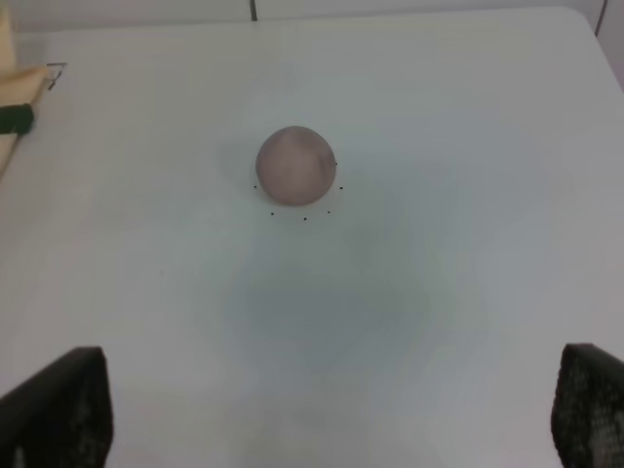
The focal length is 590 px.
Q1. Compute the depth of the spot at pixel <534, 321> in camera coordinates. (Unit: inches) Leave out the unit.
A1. 17.0

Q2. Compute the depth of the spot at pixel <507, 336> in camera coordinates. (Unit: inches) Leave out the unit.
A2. 16.7

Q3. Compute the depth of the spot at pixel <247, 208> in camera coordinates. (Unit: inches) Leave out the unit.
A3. 20.3

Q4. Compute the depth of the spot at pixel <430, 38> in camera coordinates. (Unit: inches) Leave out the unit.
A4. 26.8

